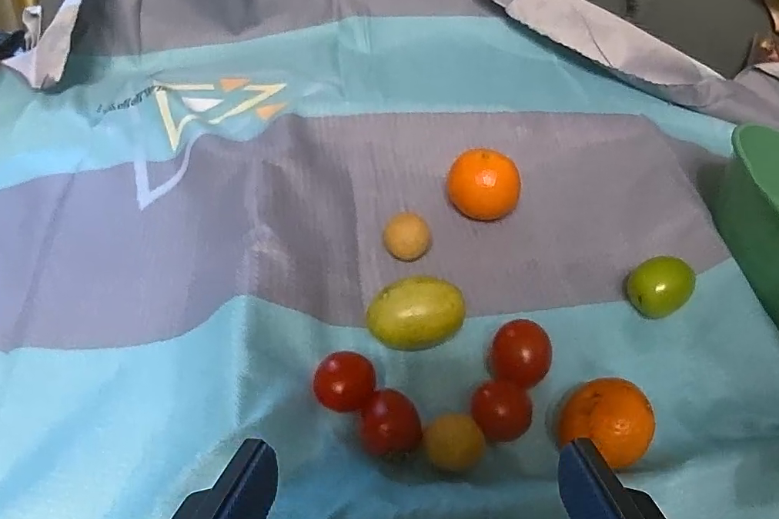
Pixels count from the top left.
[request] What width must the gripper clear to close on the yellow-green fruit located at (417, 311), in mm? Tell me briefly.
[reply] About 46 millimetres.
[request] Estimate the red tomato located at (345, 380)'s real width, not how big it looks in the image. Give it in mm. Tell me briefly.
[reply] Somewhere near 27 millimetres.
[request] closer to camera: the cloth located at (152, 252) or the yellow-green fruit located at (417, 311)? Answer in a sentence.
[reply] The yellow-green fruit is nearer.
